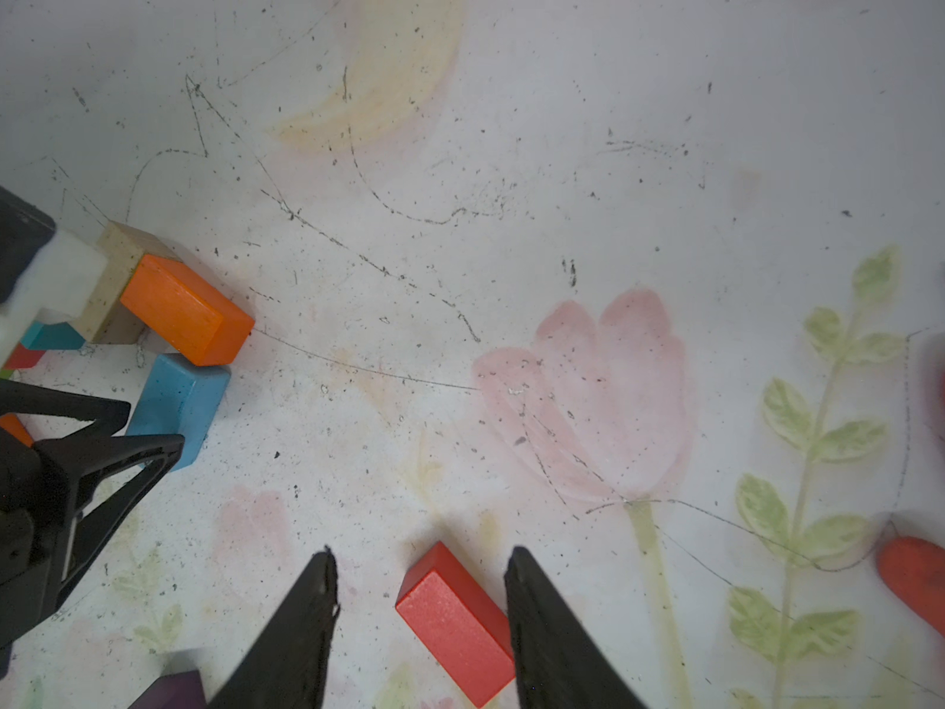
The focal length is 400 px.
* **the red brick at (452, 618) left or right of hand:** Right.
* **end effector tip to the part-built heart at (186, 311) distance:** 18.3cm.
* **approach-axis distance from the jaw tips to the red brick at (452, 618):** 5.2cm.
